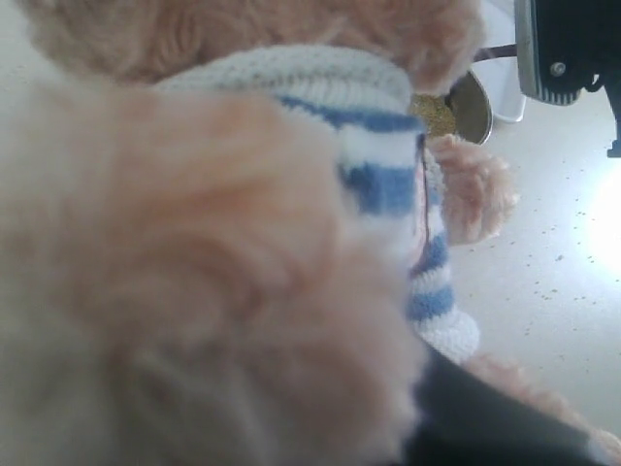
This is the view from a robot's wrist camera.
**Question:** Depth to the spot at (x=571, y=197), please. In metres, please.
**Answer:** 0.472 m

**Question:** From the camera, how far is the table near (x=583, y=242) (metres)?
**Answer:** 0.441 m

